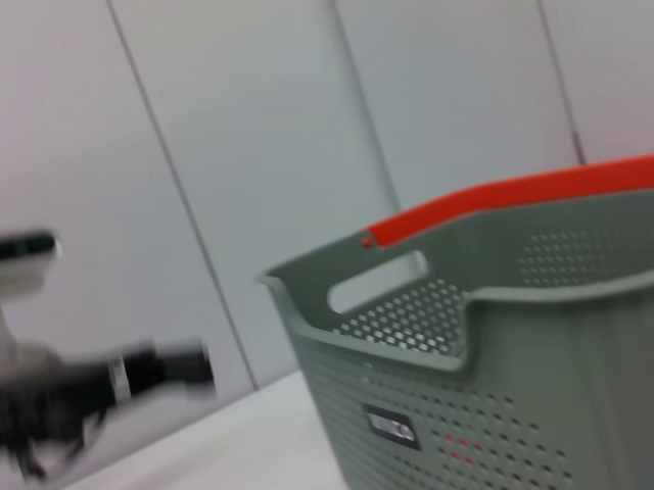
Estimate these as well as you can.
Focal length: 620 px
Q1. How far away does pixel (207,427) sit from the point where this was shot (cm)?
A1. ~78.7 cm.

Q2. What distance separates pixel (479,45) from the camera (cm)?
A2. ~64.1 cm.

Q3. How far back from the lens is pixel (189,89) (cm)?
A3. ~81.7 cm.

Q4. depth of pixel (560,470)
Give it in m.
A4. ~0.268 m.

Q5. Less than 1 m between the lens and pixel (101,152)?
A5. Yes.

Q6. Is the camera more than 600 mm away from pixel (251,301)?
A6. Yes.

